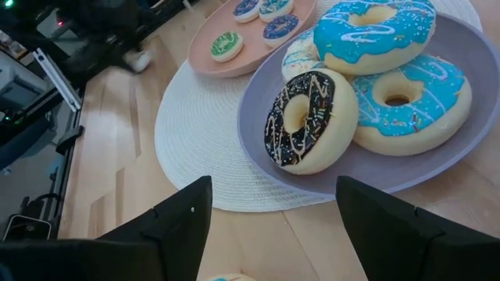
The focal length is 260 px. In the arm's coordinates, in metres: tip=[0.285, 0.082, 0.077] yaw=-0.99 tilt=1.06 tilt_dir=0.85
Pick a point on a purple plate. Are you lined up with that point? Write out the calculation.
Purple plate: pixel (437, 159)
Where the gripper would land if it went straight down: (322, 240)
Gap right in the image ~ 0.080 m
Gap up in the image ~ 0.033 m
Image right, in the arm's axes = (cos(yaw), sin(yaw)) = (cos(-0.99), sin(-0.99)) = (0.549, -0.836)
Image up, in the arm's axes = (-sin(yaw), cos(yaw)) = (0.836, 0.549)
Move = gap right * image right + gap up * image up = 0.080 * (0.549, -0.836) + 0.033 * (0.836, 0.549) = (0.072, -0.049) m
Target = tip + move = (0.285, 0.082) + (0.072, -0.049) = (0.357, 0.033) m
Distance to move = sqrt(0.072**2 + (-0.049)**2) = 0.087 m
Lined up (within 0.02 m)? 0.087 >= 0.02, so no
